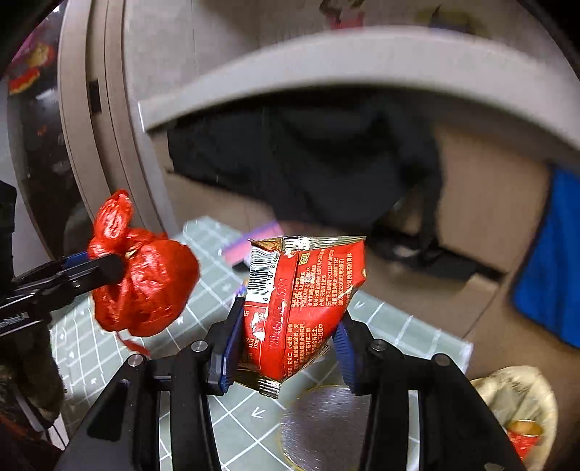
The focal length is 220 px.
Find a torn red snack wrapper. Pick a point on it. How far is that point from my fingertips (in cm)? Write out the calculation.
Where the fingertips would meet: at (290, 305), depth ≈ 12.9 cm
Torn red snack wrapper: at (303, 282), depth ≈ 10.4 cm
Ahead = object depth − fingertip depth = 10.4 − 12.9 = -2.5 cm
Right of the fingertips ≈ 0.6 cm
Down from the fingertips ≈ -1.9 cm
Straight-line distance = √(ahead² + right² + down²) = √((-2.5)² + 0.6² + (-1.9)²) = 3.2 cm
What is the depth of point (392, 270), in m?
0.274
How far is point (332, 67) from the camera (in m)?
0.167
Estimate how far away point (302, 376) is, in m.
0.231
